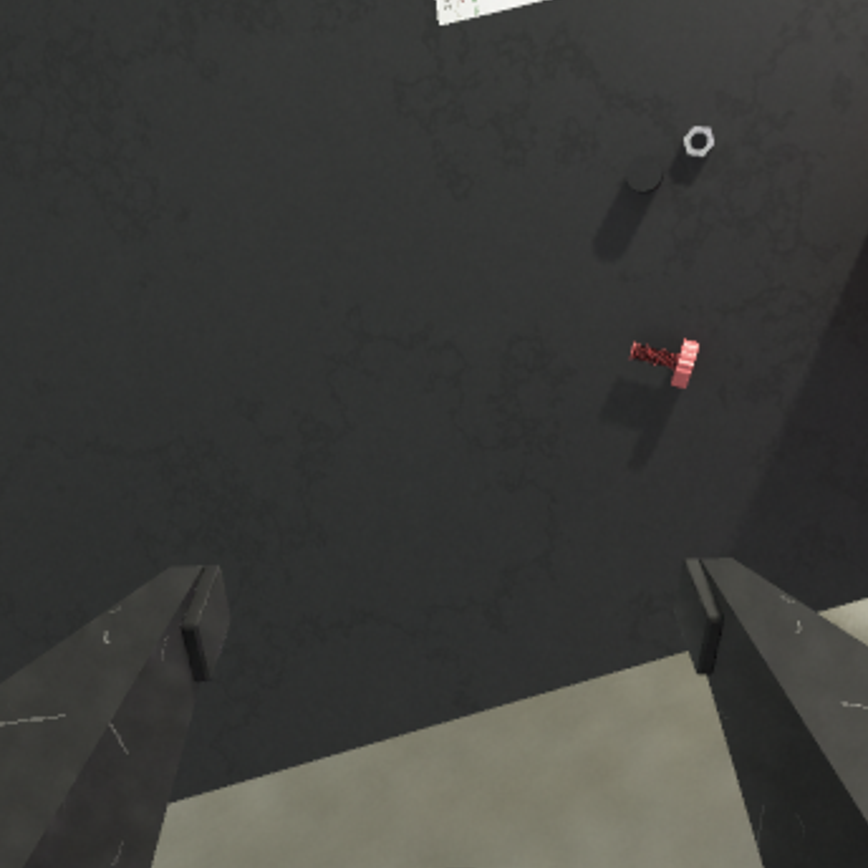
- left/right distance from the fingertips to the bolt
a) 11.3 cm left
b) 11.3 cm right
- b
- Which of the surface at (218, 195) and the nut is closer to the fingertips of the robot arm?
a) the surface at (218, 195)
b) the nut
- b
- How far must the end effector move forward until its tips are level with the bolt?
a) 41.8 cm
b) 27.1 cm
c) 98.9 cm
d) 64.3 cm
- b
